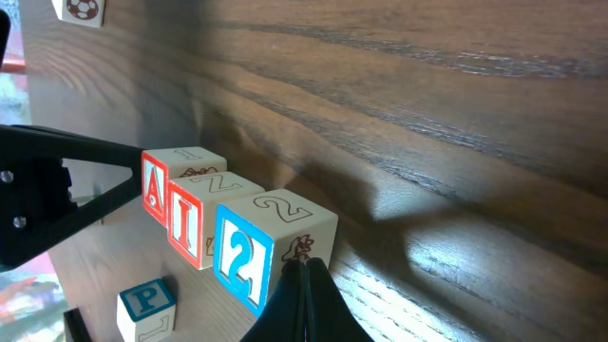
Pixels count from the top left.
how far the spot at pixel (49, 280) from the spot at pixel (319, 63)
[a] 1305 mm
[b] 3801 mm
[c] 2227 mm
[a]
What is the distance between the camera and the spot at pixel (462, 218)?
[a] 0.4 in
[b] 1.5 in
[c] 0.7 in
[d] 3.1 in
[d]
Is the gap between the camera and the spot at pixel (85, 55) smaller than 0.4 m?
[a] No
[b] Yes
[b]
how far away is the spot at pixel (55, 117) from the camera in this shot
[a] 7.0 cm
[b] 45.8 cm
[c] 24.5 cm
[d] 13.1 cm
[b]
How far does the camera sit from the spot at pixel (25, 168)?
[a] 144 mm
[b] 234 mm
[a]
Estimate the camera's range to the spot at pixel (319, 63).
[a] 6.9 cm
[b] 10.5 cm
[b]
